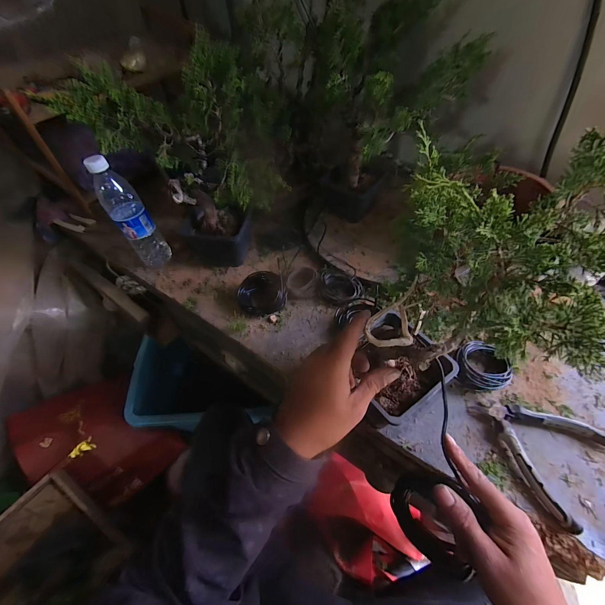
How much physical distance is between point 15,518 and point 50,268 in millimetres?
587

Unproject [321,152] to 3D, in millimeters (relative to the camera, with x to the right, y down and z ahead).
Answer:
(55, -437, 813)

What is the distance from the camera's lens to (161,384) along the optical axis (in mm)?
850

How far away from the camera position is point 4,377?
0.642 meters

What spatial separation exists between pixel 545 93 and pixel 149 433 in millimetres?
1143

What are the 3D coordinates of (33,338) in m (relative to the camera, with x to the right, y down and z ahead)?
(-0.634, 0.085, 0.656)

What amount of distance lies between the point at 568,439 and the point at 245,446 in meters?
0.408

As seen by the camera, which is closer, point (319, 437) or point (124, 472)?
point (319, 437)

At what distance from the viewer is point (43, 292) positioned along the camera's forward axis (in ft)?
2.250

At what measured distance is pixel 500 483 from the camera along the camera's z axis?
331mm

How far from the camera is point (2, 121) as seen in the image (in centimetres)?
67.4

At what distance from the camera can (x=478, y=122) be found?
608 millimetres

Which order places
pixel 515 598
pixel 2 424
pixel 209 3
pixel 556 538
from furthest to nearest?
pixel 209 3, pixel 2 424, pixel 556 538, pixel 515 598

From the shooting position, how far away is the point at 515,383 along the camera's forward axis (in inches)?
15.89

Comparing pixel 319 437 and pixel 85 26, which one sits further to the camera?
pixel 85 26

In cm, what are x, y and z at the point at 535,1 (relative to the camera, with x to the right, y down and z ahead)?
(38.6, -49.8, 46.2)

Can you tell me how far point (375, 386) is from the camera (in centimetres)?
28.3

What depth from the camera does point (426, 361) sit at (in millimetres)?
272

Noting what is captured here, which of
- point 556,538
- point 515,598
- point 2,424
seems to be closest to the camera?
point 515,598

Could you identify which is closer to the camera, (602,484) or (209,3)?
(602,484)

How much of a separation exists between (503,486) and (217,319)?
18.53 inches

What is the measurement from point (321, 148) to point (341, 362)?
73.9 centimetres

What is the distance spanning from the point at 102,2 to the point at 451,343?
1.187m
